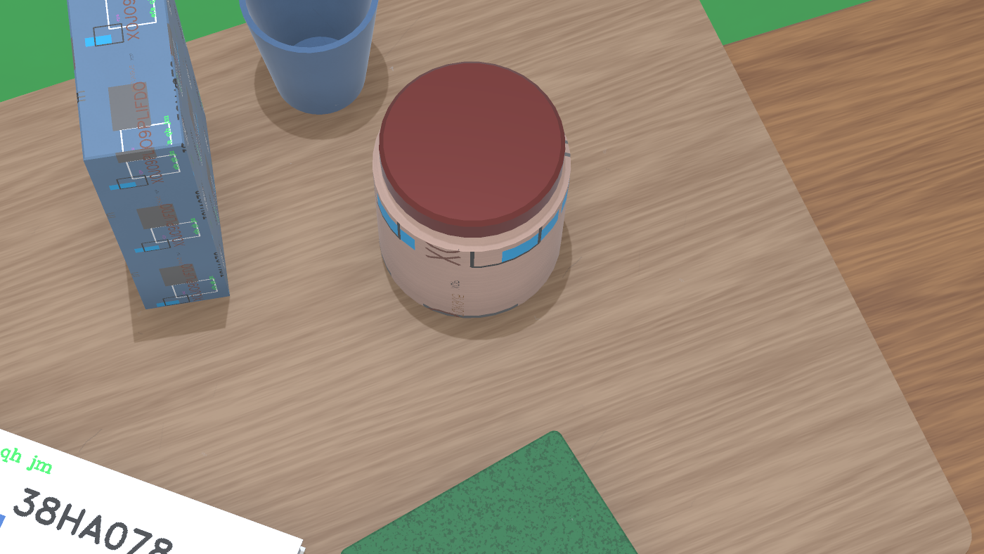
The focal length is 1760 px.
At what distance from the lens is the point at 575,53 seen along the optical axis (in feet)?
2.959

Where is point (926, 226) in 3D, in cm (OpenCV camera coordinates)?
(21.4, -2.5, 86.9)

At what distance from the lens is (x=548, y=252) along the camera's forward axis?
2.663 feet

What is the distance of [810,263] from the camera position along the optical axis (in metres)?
0.857

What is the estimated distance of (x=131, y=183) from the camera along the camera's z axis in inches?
28.45

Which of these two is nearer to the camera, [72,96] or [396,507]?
[396,507]

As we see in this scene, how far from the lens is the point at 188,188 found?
0.736 m

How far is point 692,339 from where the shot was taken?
2.757 feet

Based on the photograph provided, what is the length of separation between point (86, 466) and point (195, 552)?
0.212 feet

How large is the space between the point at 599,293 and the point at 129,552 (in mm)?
250

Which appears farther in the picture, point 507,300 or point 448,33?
point 448,33

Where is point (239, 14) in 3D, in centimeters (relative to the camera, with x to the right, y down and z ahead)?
(-19.6, -20.4, 136.8)

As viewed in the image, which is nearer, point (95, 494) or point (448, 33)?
point (95, 494)

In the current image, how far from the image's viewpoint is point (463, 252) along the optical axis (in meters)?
0.767

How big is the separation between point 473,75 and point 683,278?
0.154 m

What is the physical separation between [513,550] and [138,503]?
17.0cm

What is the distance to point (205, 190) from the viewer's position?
78.8 cm
